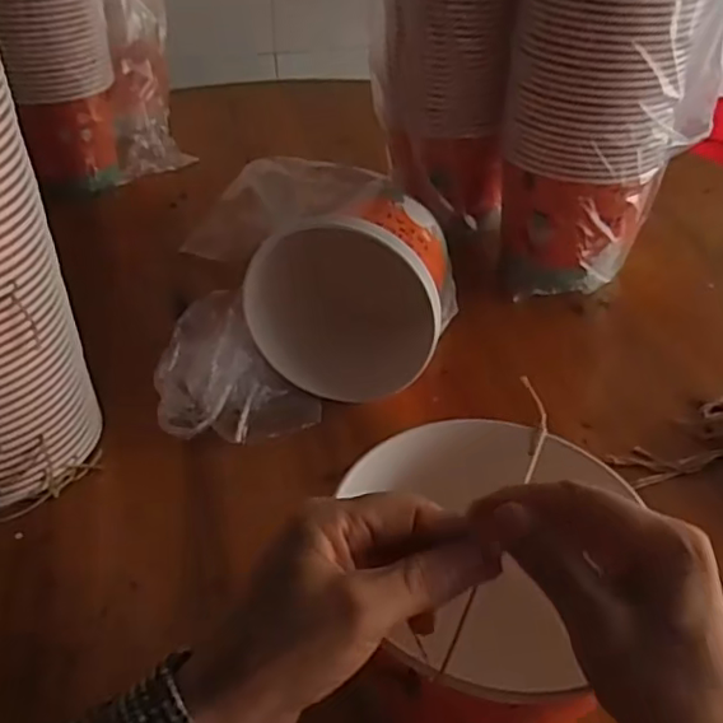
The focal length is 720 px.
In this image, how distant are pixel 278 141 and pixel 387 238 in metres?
0.631

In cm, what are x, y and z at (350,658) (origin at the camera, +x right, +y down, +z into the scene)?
(-0.4, 10.4, 25.0)

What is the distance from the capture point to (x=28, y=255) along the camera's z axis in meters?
0.484

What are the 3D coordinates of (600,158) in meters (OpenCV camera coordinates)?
(0.222, -0.189, 0.666)

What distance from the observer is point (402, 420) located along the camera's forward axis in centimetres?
62.1

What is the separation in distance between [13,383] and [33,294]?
0.210ft

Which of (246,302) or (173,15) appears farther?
(173,15)

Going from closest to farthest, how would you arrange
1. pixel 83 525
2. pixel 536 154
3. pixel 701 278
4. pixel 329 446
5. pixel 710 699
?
pixel 710 699
pixel 83 525
pixel 329 446
pixel 536 154
pixel 701 278

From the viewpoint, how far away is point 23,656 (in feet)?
1.476

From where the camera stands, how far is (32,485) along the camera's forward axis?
1.766ft

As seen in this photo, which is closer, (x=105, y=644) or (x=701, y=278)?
(x=105, y=644)

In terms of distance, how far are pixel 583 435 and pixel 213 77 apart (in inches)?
44.63

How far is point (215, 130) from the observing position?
1125 millimetres

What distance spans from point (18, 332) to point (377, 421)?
0.949 feet

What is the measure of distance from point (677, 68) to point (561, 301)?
24.8 cm

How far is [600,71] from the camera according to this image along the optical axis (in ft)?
2.042

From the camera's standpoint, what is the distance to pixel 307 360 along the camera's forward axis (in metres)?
0.635

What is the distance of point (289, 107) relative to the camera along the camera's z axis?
1.226m

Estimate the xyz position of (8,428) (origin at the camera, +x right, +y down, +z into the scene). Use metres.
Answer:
(-0.250, 0.047, 0.506)

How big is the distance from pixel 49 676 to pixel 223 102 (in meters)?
0.984

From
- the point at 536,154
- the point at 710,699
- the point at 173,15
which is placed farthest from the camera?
the point at 173,15

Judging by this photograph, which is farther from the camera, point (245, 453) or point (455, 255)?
point (455, 255)

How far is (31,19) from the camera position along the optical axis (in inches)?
32.35
